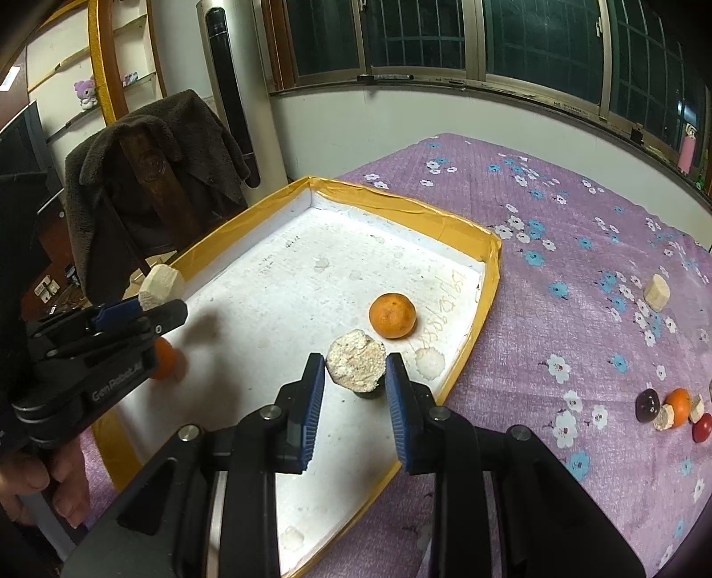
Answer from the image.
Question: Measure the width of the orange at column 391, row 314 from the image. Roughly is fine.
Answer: 3 centimeters

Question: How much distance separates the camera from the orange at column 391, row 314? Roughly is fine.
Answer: 17 centimeters

